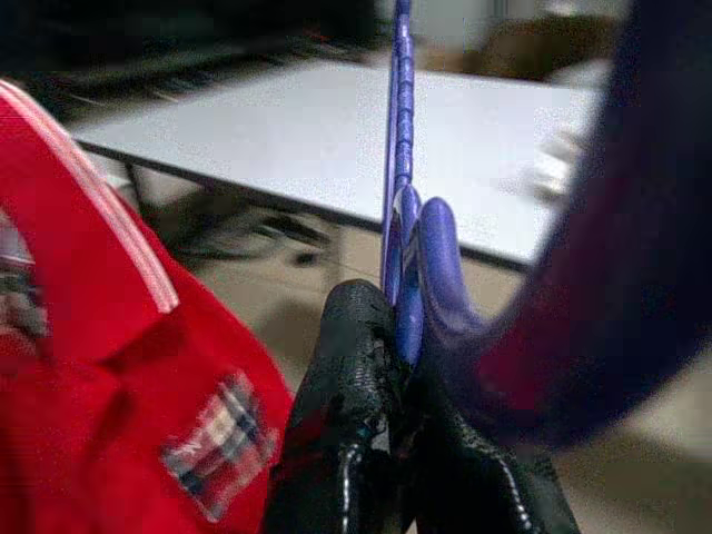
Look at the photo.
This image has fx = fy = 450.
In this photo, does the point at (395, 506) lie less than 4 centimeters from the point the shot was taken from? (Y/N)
N
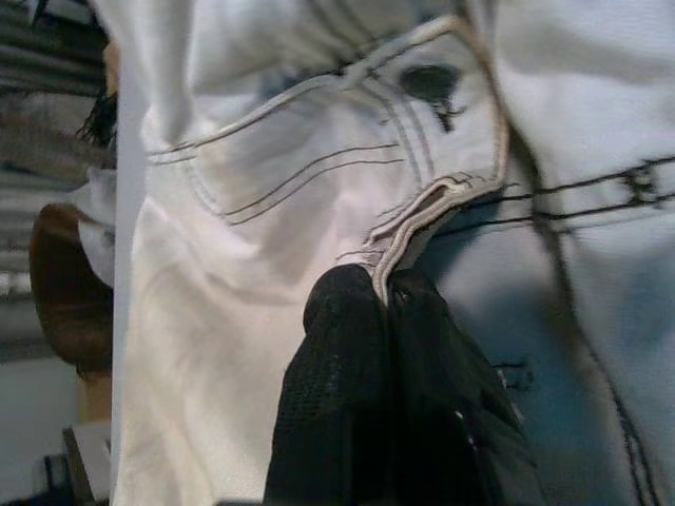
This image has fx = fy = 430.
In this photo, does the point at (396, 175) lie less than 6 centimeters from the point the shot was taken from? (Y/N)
N
